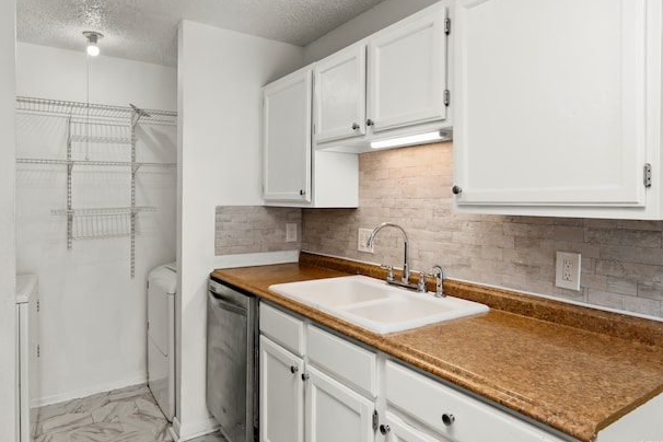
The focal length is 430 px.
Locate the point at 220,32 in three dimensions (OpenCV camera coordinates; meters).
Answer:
(-0.66, -1.13, 2.60)

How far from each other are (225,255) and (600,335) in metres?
1.98

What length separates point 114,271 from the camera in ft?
10.3

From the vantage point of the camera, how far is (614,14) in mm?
1103

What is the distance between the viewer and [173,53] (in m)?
3.03

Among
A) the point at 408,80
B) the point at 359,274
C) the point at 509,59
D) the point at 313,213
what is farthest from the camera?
the point at 313,213

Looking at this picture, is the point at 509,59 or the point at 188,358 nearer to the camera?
the point at 509,59

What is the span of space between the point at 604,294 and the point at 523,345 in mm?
374

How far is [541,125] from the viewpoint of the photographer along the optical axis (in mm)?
1269

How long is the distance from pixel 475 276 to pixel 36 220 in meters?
2.76

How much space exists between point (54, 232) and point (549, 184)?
119 inches

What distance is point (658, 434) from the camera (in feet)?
3.48

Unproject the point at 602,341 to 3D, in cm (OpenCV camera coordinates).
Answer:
(83, 37, 132)

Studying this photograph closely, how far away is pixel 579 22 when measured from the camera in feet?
3.87

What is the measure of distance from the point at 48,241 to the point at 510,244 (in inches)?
113

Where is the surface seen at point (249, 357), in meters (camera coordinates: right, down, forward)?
(-0.40, 0.66, 2.11)

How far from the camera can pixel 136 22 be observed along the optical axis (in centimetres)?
249

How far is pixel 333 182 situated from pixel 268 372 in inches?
40.4

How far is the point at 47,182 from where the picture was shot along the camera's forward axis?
2.90m

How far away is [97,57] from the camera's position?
10.0 ft

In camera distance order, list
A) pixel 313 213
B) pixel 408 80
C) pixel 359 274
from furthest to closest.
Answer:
pixel 313 213, pixel 359 274, pixel 408 80

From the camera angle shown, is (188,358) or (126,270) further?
(126,270)
